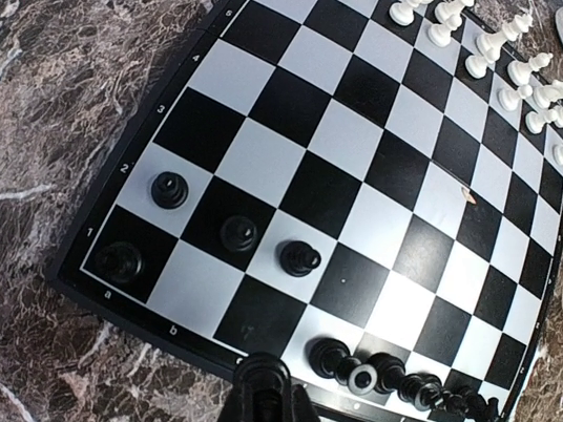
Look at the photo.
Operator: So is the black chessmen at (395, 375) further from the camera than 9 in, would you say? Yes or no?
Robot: no
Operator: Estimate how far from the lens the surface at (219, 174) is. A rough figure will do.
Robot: 6 in or so.
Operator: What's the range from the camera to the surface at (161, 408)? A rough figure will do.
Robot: Roughly 6 in from the viewpoint.
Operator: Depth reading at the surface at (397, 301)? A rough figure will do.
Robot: It's roughly 7 in from the lens.
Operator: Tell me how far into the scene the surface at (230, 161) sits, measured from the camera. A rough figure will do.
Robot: Somewhere near 6 in.
